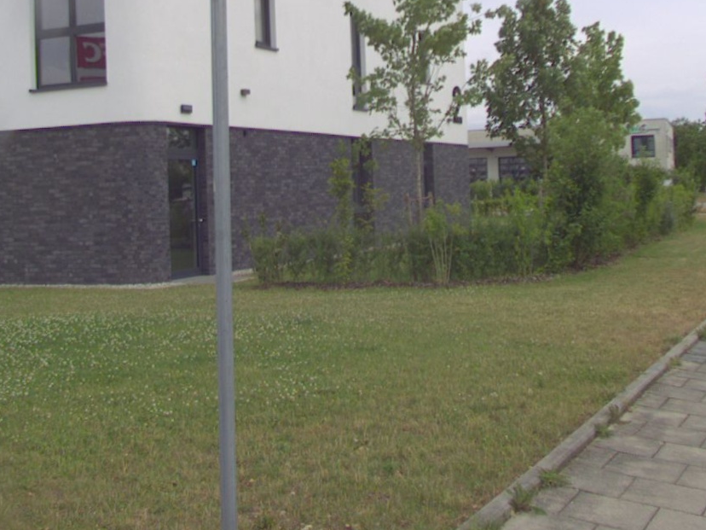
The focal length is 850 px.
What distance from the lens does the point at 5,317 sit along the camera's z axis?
37.1 feet

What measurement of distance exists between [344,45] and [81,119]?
834cm

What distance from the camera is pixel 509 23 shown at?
65.7 ft

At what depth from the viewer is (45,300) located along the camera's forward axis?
1344 centimetres

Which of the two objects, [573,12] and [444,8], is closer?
[444,8]

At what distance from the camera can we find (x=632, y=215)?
56.6ft

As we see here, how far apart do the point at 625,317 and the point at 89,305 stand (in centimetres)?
749

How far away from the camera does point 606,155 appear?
14.8 meters

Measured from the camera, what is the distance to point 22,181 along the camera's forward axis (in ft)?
51.3

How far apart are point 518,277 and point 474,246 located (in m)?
0.80

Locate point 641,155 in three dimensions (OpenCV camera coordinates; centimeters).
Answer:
(703, -264, 2139)

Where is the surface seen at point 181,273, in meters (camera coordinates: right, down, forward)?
(-3.67, 0.18, 18.02)

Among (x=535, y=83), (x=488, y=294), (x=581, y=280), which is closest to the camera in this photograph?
(x=488, y=294)

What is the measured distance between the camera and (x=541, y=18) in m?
19.5

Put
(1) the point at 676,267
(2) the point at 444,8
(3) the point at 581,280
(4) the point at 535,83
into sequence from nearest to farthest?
(3) the point at 581,280 → (2) the point at 444,8 → (1) the point at 676,267 → (4) the point at 535,83

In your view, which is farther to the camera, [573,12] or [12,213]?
[573,12]

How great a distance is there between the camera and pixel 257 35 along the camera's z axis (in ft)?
61.1

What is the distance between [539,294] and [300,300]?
3.14 meters

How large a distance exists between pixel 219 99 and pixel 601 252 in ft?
25.4

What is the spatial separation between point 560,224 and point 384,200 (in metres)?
8.53

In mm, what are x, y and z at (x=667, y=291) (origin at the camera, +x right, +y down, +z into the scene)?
(4012, 300, 11445)

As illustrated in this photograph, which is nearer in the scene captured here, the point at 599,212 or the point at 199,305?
the point at 199,305

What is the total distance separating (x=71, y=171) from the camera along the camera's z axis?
50.0ft
